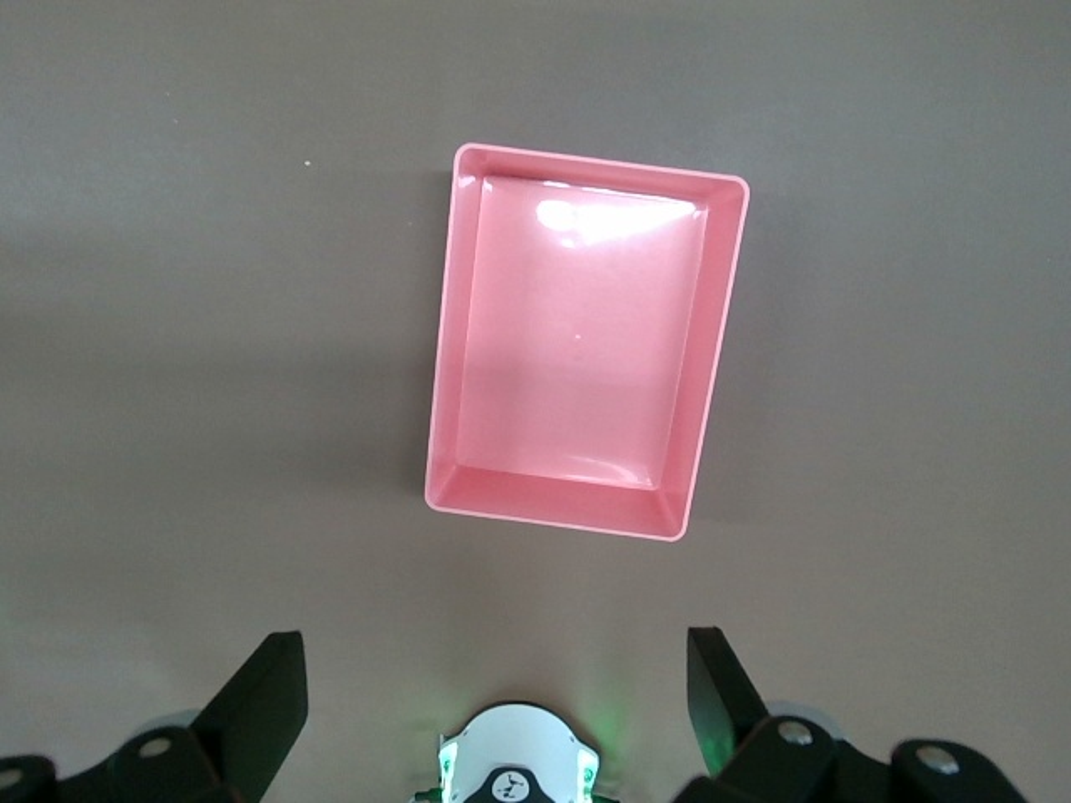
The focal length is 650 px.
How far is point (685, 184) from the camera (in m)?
0.561
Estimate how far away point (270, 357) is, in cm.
67.2
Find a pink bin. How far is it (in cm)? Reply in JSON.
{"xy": [593, 266], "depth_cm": 63.5}
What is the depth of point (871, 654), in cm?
71.7
